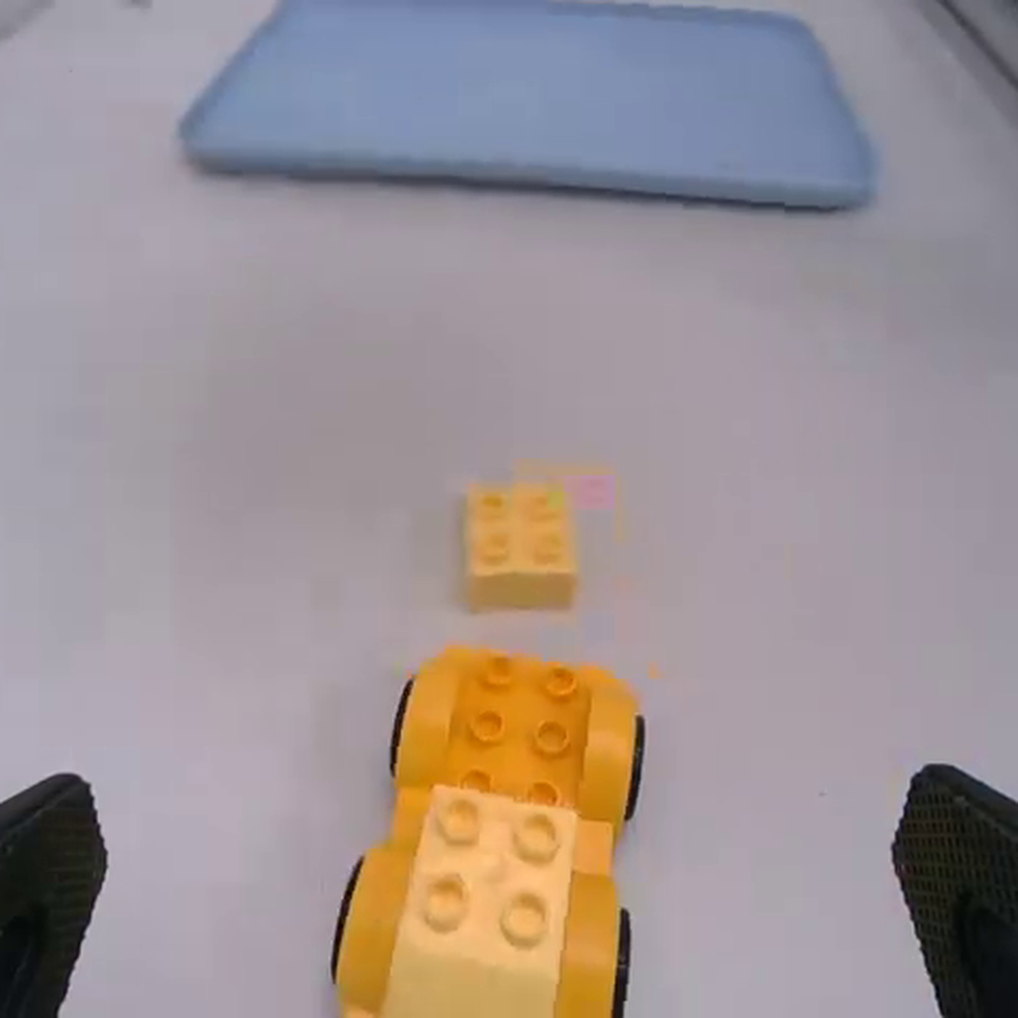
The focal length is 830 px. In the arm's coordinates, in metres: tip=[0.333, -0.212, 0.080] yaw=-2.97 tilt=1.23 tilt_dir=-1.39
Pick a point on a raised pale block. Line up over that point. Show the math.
Raised pale block: at (486, 902)
Where the gripper would land: (516, 1005)
Error right in the image ≈ -0.006 m
Error up in the image ≈ 0.017 m
Image right, in the arm's axes = (cos(yaw), sin(yaw)) = (cos(-2.97), sin(-2.97)) = (-0.985, -0.171)
Image up, in the arm's axes = (-sin(yaw), cos(yaw)) = (0.171, -0.985)
Move = error right · image right + error up · image up = -0.006 · (-0.985, -0.171) + 0.017 · (0.171, -0.985) = (0.009, -0.016) m
New position = tip + move = (0.333, -0.212) + (0.009, -0.016) = (0.342, -0.228) m
Distance to move = √(0.009² + (-0.016)²) = 0.018 m
Lined up to begin with (within 0.02 m)? 0.018 < 0.02, so yes
